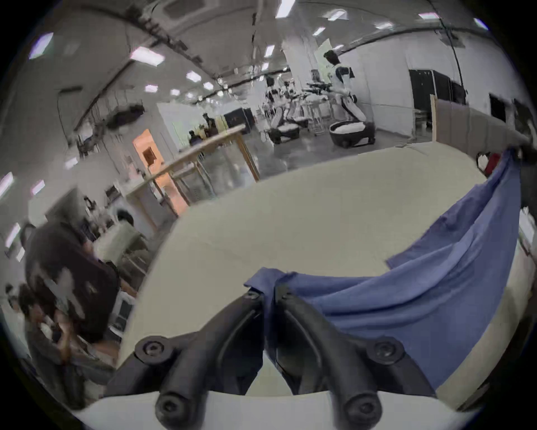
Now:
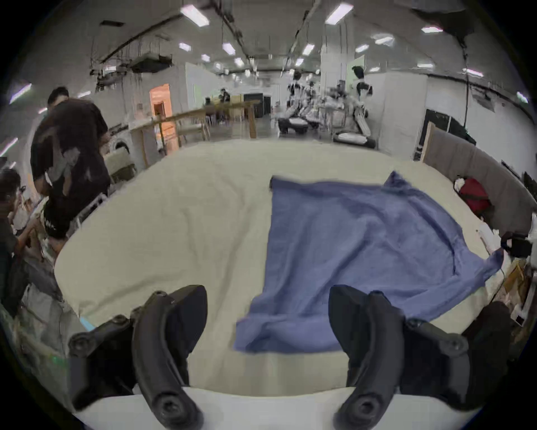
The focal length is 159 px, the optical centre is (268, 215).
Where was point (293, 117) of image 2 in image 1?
[282, 125]
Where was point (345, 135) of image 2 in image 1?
[342, 127]
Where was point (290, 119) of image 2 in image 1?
[279, 128]
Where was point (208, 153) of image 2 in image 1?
[213, 221]
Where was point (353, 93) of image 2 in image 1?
[334, 81]
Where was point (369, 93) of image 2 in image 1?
[351, 77]
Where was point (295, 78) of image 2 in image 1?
[270, 85]
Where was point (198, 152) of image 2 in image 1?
[201, 220]
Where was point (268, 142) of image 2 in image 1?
[274, 182]
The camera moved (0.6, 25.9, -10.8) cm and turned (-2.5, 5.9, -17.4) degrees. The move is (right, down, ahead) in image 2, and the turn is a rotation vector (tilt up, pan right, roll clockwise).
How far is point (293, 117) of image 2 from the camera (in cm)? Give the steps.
In image 1: (282, 125)
Lens distortion: too large to triangulate
Depth ≈ 332.2 cm
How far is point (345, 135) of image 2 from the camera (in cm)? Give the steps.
In image 1: (342, 127)
Lens distortion: too large to triangulate
Depth ≈ 214.2 cm
